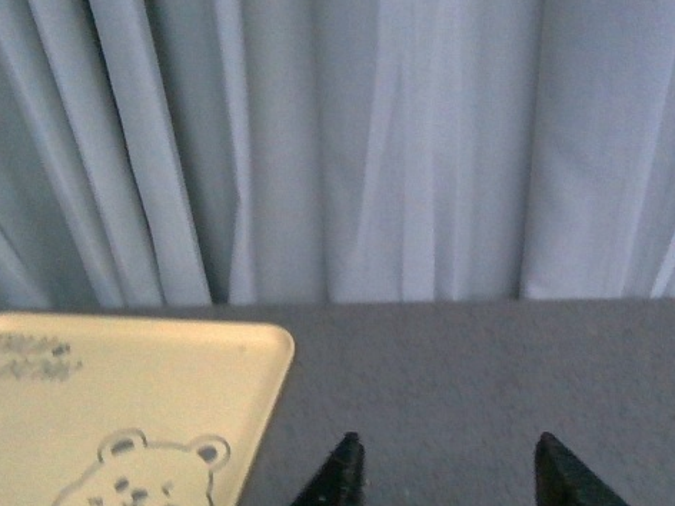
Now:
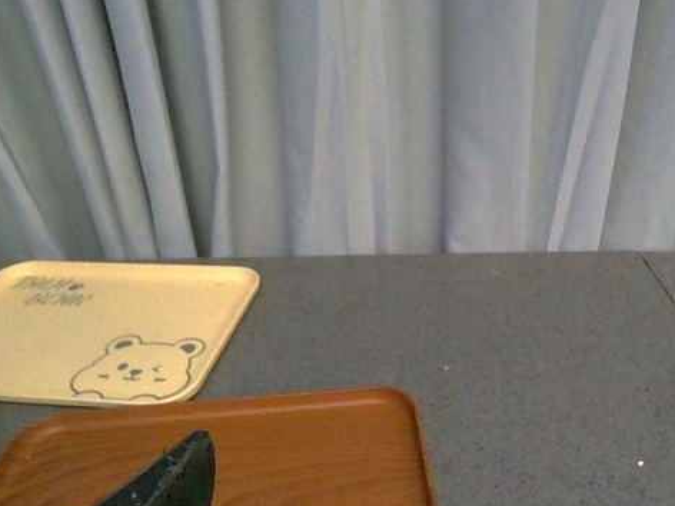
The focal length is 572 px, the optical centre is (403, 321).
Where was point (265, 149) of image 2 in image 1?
[298, 174]
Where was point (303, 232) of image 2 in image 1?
[346, 275]
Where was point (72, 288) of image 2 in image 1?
[56, 352]
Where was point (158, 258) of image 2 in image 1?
[163, 305]
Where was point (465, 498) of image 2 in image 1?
out of view
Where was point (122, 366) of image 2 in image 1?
[120, 484]
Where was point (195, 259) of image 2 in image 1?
[210, 308]
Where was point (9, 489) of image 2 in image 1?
out of view
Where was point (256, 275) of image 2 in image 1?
[290, 335]
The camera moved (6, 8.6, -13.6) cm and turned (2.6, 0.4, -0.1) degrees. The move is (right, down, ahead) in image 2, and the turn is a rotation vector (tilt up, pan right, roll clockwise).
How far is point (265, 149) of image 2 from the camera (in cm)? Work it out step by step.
In image 1: (298, 174)
Lens distortion: small
Without the rotation = (298, 174) rotated by (-2.6, -0.4, 0.1) degrees = (295, 201)
Parallax in y = 201 - 149 = 52 px
Pixels from centre = 201 - 321 = -120 px
Depth = (focal length * move down - pixels from centre * move ahead) / parallax = (572 * 8.6 - (-120) * (-13.6)) / 52 = (4919.2 - 1632) / 52 = 3287.2 / 52 = 63.2 cm
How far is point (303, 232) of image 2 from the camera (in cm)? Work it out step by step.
In image 1: (346, 275)
Lens distortion: small
Without the rotation = (346, 275) rotated by (-2.6, -0.4, 0.1) degrees = (342, 301)
Parallax in y = 301 - 232 = 69 px
Pixels from centre = 301 - 321 = -20 px
Depth = (focal length * move down - pixels from centre * move ahead) / parallax = (572 * 8.6 - (-20) * (-13.6)) / 69 = (4919.2 - 272) / 69 = 4647.2 / 69 = 67.4 cm
